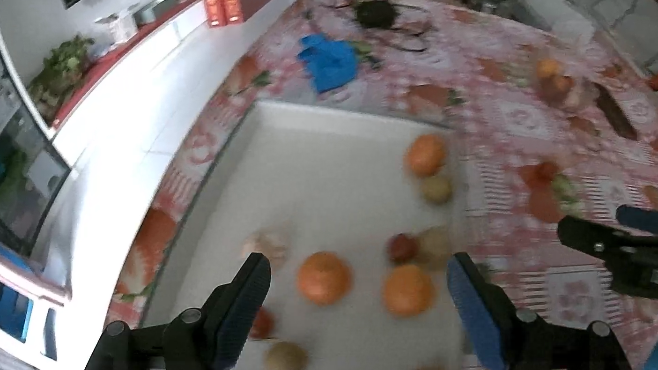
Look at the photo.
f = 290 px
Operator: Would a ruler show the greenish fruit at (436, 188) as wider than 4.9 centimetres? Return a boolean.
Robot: false
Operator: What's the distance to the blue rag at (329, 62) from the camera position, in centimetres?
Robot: 36.6 centimetres
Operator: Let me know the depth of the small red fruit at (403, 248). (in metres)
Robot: 0.198 metres
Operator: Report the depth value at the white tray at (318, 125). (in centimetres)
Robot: 29.0 centimetres
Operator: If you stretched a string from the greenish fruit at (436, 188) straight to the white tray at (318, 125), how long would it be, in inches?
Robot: 5.3 inches
